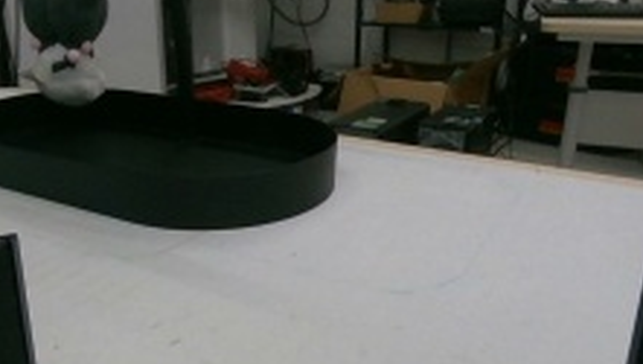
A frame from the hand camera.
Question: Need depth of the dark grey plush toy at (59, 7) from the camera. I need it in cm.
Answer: about 45.0 cm

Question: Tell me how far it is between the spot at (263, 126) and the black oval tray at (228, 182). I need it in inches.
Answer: about 5.6 in

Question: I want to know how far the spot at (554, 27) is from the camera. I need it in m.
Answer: about 1.335 m

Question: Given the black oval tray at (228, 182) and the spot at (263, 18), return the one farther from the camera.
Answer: the spot at (263, 18)

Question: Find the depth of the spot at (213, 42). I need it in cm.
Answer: about 292.5 cm

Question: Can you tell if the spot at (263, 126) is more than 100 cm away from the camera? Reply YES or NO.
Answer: NO

